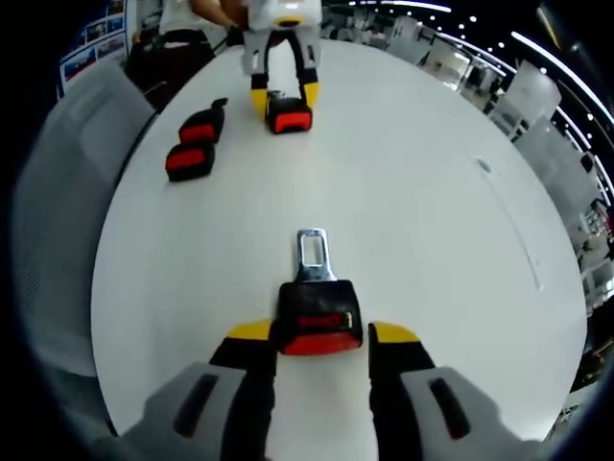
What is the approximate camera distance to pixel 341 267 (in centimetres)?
15.3

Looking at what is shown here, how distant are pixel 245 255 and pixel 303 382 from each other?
10.3cm

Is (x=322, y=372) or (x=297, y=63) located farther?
(x=297, y=63)

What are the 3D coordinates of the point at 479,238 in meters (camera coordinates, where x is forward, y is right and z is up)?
(0.185, 0.200, -0.004)

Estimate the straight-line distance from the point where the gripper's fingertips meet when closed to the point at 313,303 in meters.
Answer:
0.023

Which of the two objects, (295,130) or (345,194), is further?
(295,130)

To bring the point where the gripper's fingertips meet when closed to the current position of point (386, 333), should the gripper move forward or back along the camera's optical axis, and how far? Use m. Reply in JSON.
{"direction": "back", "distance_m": 0.037}

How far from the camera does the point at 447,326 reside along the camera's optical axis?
0.442 ft

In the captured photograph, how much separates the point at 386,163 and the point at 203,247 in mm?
213

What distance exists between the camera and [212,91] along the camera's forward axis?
30.4cm

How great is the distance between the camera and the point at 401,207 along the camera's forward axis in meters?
0.190

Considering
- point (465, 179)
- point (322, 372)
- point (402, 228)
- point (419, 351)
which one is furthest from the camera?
point (465, 179)

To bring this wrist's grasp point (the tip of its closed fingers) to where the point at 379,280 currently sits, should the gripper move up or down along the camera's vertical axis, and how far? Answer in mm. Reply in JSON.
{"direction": "up", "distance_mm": 26}

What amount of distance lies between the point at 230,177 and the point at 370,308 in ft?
0.576

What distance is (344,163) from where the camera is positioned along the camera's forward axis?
0.695 feet

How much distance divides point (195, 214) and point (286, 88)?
1.006 ft

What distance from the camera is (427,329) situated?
0.436ft

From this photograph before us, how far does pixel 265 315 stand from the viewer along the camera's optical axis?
130 millimetres

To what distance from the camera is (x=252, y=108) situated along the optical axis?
26.3 centimetres

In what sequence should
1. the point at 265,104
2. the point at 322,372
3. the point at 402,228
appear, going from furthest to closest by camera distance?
the point at 265,104 > the point at 402,228 > the point at 322,372

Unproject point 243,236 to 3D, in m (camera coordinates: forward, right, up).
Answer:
(0.157, -0.057, -0.001)

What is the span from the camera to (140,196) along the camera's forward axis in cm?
16.7

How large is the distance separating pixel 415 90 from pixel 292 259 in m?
0.630

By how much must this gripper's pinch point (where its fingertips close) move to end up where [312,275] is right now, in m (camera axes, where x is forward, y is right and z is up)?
(0.017, -0.005, 0.033)

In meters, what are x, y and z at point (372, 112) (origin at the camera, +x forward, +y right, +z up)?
(0.291, 0.101, 0.209)

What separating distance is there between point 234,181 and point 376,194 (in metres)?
0.142
